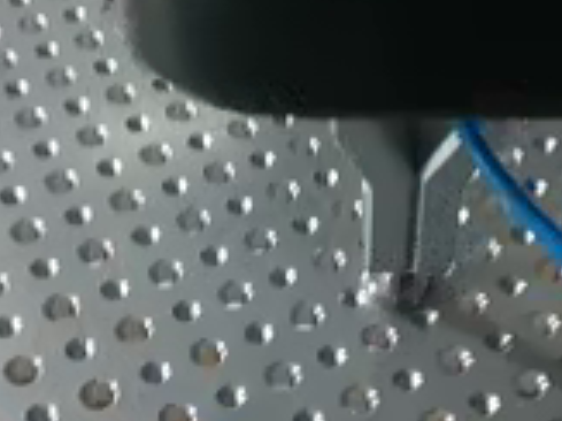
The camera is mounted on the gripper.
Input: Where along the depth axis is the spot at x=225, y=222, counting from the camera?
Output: around 296mm
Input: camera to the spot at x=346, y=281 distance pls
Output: around 285mm
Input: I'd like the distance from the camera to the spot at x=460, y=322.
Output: around 277mm
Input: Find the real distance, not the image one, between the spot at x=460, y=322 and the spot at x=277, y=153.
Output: around 77mm
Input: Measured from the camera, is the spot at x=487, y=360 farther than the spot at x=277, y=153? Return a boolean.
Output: false
